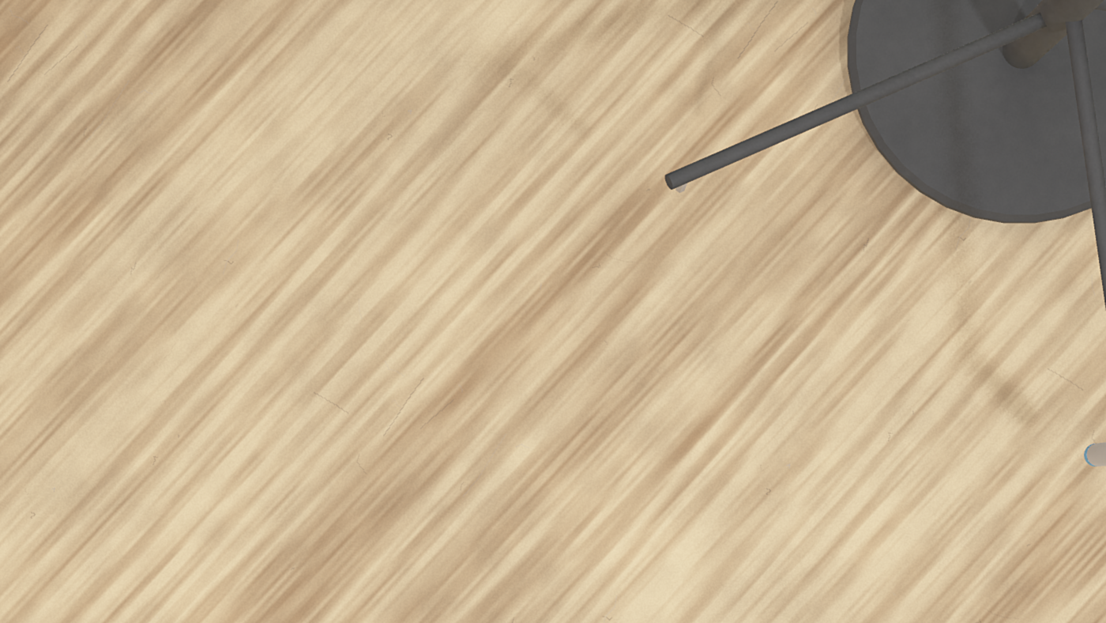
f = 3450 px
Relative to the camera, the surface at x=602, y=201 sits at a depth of 153 centimetres.
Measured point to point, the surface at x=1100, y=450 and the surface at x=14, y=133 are 50 centimetres apart.
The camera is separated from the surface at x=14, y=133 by 153 centimetres.
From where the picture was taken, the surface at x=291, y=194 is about 153 centimetres away.
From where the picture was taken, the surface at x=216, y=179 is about 153 centimetres away.
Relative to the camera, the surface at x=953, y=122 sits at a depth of 151 centimetres.
